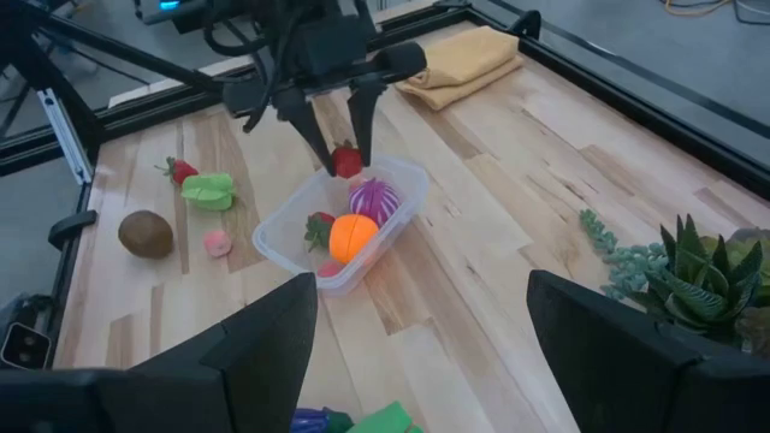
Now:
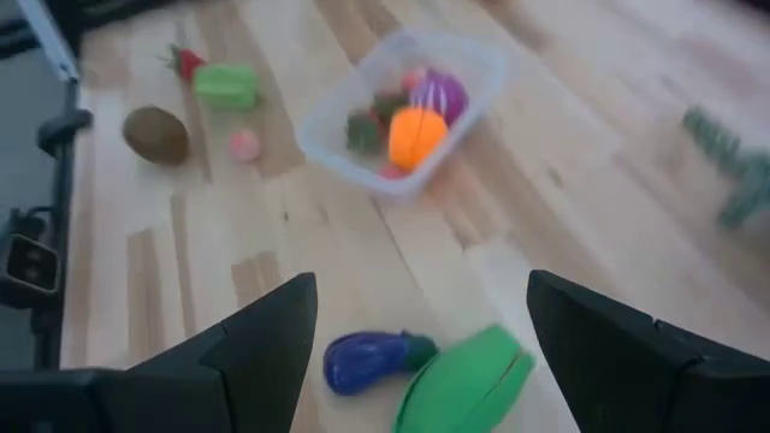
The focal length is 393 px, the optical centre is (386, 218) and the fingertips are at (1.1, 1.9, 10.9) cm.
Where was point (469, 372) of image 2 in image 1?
out of view
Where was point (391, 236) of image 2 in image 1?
[329, 322]
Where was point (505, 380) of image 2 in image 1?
out of view
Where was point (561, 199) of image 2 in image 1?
[474, 289]
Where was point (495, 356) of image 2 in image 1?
[390, 428]
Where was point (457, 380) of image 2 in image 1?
out of view
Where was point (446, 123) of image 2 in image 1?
[380, 225]
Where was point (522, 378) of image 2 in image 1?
out of view
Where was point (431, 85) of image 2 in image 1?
[369, 193]
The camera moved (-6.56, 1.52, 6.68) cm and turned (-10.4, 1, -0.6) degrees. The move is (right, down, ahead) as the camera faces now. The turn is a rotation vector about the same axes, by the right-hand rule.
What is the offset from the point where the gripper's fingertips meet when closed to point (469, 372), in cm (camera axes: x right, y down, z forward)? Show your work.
Same point in image 1: out of view, so can't triangulate
Depth: about 22.0 cm
Right of the camera = (x - centre x) * depth / focal length = (469 - 386) * 22.0 / 393 = 4.6 cm
Down from the camera = (y - centre y) * depth / focal length = (372 - 218) * 22.0 / 393 = 8.6 cm
Offset = (right, down, depth) - fingertips = (4.6, 8.6, 22.0) - (1.1, 1.9, 10.9) = (3.5, 6.7, 11.1) cm
Would closing now pinch that exact spot? no
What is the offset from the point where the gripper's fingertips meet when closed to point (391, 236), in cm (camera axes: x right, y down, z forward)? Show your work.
Same point in image 1: (329, 322)
Lens distortion: small
Without the rotation = (329, 322) rotated by (10.4, -1, 0.6) degrees = (323, 248)
Parallax in x = 323 - 391 = -68 px
Pixels from centre = 323 - 386 = -63 px
Depth = (focal length * move right - pixels from centre * move ahead) / parallax = (393 * (-6.56) - (-63) * 6.68) / (-68) = (-2578.08 - (-420.84)) / (-68) = -2157.24 / (-68) = 31.7 cm
Right of the camera = (x - centre x) * depth / focal length = (391 - 386) * 31.7 / 393 = 0.4 cm
Down from the camera = (y - centre y) * depth / focal length = (236 - 218) * 31.7 / 393 = 1.5 cm
Offset = (right, down, depth) - fingertips = (0.4, 1.5, 31.7) - (1.1, 1.9, 10.9) = (-0.7, -0.4, 20.8) cm
Would closing now pinch that exact spot? no
